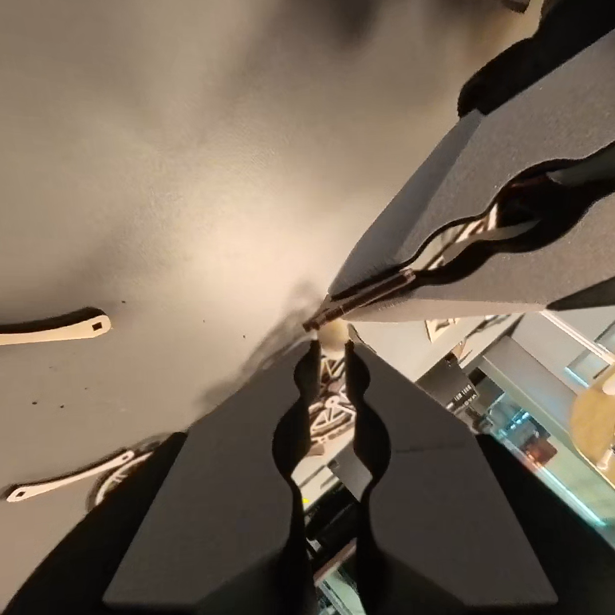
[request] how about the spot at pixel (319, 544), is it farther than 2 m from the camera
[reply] Yes.
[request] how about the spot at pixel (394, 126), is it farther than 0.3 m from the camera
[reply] No.
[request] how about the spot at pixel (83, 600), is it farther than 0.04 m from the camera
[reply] Yes.
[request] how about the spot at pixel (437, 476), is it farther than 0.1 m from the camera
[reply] No.
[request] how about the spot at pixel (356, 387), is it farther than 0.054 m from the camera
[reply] Yes.
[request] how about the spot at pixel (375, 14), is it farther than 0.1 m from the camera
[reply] Yes.
